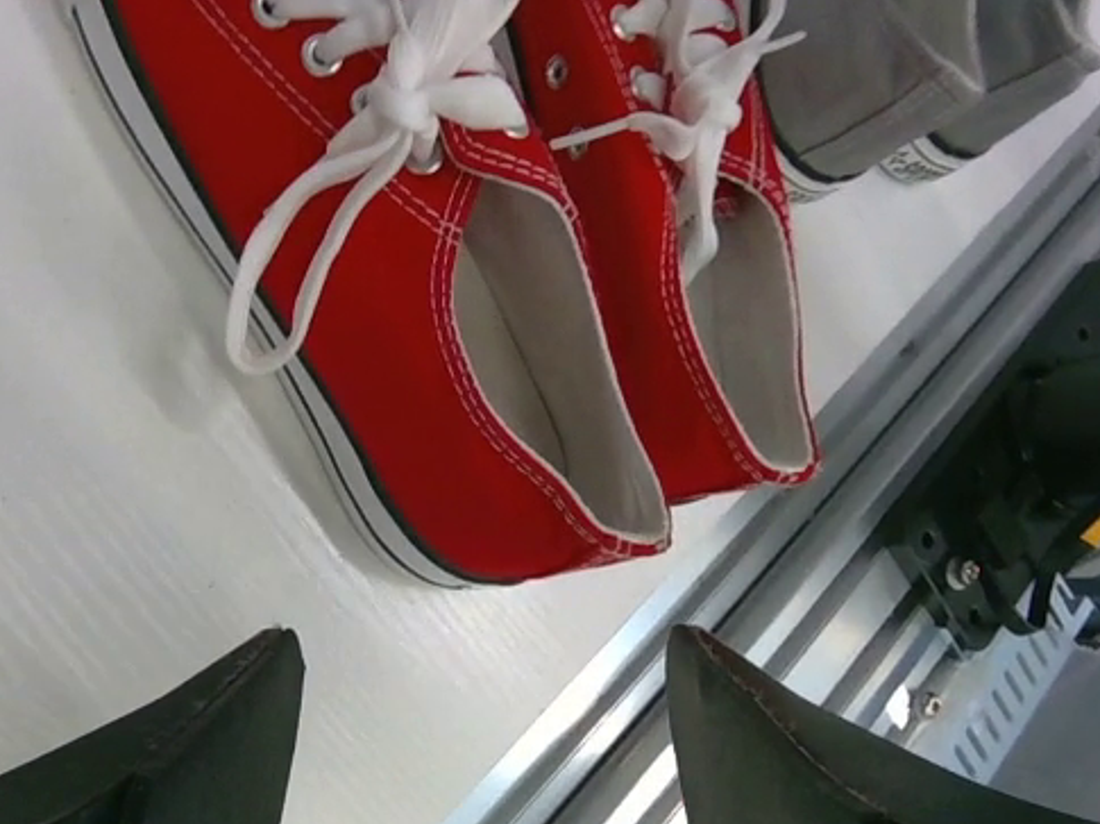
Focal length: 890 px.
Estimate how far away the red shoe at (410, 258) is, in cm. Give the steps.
True size ~ 8.0 cm
Opposite edges: (230, 309), (575, 212)
Size in the image = sqrt((575 - 230)**2 + (309 - 212)**2) = 358 px
Distance = focal length * true size / size in the image = 890 * 8.0 / 358 = 19.9 cm
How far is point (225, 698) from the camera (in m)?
0.110
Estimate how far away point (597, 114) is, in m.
0.231
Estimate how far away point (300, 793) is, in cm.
24.0
